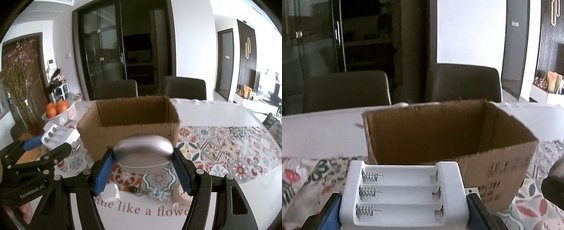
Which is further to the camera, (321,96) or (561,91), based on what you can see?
(561,91)

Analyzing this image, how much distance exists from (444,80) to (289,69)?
1366 millimetres

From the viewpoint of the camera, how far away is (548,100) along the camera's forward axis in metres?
2.290

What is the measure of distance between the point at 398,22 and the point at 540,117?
135.0cm

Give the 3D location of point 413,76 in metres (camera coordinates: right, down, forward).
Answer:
(-0.082, -0.353, 1.762)

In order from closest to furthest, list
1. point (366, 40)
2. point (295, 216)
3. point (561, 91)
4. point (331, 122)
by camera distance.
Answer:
point (295, 216), point (331, 122), point (366, 40), point (561, 91)

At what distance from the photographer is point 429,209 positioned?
0.344 ft

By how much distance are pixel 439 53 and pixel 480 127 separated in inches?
47.80

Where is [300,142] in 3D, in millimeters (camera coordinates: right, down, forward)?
(-357, 69, 489)

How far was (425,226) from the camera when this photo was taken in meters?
0.097

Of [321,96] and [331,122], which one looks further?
[321,96]

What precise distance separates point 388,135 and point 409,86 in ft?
4.919

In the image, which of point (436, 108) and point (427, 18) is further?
point (427, 18)

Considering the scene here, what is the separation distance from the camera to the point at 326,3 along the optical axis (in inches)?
49.17

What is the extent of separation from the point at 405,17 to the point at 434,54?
1.421ft

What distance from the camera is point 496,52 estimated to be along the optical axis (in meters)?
1.572

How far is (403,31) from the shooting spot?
1581 mm

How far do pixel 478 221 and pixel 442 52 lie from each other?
1.516 meters

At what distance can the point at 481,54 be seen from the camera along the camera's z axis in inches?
61.46

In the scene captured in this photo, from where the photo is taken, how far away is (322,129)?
560 mm

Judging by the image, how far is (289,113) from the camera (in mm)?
1561

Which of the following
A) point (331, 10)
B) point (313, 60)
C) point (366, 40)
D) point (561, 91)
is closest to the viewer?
point (331, 10)

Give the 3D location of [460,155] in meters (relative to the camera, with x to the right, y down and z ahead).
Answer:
(0.080, 0.085, 0.406)
